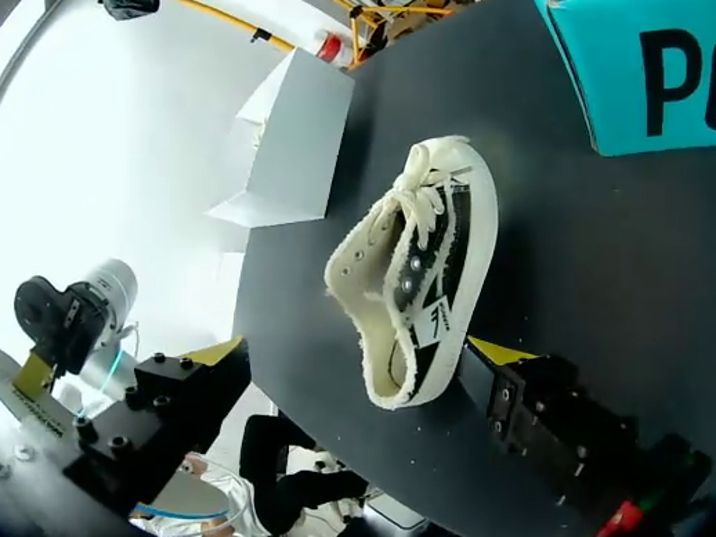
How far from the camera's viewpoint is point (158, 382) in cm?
6.7

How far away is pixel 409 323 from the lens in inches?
8.18

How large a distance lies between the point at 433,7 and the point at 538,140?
6.507ft

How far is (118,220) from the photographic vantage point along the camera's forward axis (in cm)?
109.0

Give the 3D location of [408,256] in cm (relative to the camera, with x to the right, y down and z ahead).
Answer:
(3.6, -0.8, 20.4)

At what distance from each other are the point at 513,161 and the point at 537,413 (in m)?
0.25

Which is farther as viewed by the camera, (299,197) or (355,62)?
(355,62)

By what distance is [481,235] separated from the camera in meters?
0.23

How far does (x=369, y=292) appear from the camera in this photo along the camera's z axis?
269mm

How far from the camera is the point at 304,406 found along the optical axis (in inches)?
16.55

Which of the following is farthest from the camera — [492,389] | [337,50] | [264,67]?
[337,50]

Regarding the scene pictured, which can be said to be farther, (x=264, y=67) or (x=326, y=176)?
(x=264, y=67)

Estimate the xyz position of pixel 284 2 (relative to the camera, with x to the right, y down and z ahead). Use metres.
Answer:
(-0.535, -1.862, 1.357)

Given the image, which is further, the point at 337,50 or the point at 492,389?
the point at 337,50

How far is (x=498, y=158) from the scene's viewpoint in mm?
248

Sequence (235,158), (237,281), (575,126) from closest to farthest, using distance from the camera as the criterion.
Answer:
1. (575,126)
2. (235,158)
3. (237,281)

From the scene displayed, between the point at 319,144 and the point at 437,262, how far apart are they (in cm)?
33.2

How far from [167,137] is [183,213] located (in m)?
0.44

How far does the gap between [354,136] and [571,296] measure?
1.324 feet

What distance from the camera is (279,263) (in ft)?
1.86

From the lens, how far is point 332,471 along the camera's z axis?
4.384 feet

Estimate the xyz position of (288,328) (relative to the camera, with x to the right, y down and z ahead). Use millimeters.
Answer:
(-123, 108, 498)

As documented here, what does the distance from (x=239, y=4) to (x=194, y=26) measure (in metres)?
0.46
